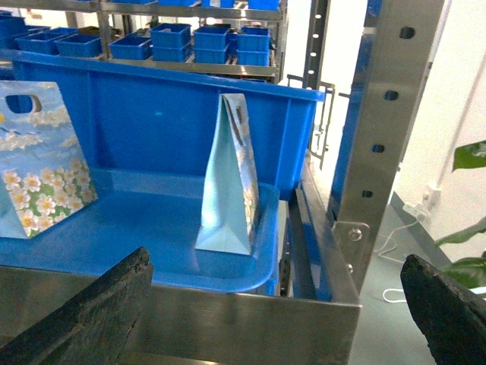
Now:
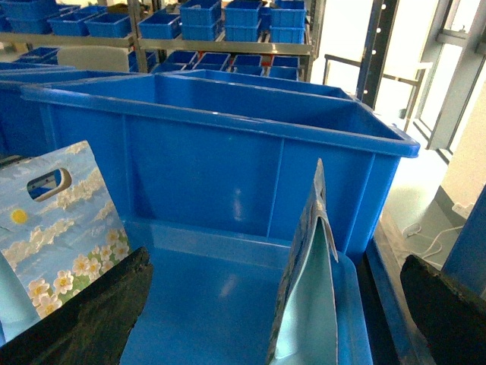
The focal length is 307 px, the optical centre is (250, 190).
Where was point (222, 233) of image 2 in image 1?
[173, 176]
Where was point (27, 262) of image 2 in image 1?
[3, 154]
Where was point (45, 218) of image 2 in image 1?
[19, 127]
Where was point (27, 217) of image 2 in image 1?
[5, 120]
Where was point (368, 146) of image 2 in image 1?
[284, 92]
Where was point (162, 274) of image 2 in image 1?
[119, 204]
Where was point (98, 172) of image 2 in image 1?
[65, 109]
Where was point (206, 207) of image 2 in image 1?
[159, 154]
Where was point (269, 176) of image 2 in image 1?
[210, 123]
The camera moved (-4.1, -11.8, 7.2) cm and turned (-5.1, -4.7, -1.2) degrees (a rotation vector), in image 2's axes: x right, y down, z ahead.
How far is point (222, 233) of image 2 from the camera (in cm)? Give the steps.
Match in image 1: (173, 176)
Lens distortion: small
With the camera's turn undone = (173, 176) rotated by (5.1, 4.7, 1.2) degrees = (199, 148)
Shift in y = 148 - 233 = -85 px
Pixels from centre = 148 - 190 = -42 px
Depth = (focal length · move down - pixels from centre · move ahead) / shift = (307 · (-11.8) - (-42) · 7.2) / (-85) = (-3622.6 - (-302.4)) / (-85) = -3320.2 / (-85) = 39.1 cm
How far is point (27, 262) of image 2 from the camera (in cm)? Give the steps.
Match in image 1: (3, 154)
Lens distortion: small
With the camera's turn undone = (3, 154) rotated by (5.1, 4.7, 1.2) degrees = (40, 124)
Shift in y = 124 - 262 = -138 px
Pixels from centre = 124 - 190 = -66 px
Depth = (focal length · move down - pixels from centre · move ahead) / shift = (307 · (-11.8) - (-66) · 7.2) / (-138) = (-3622.6 - (-475.2)) / (-138) = -3147.4 / (-138) = 22.8 cm
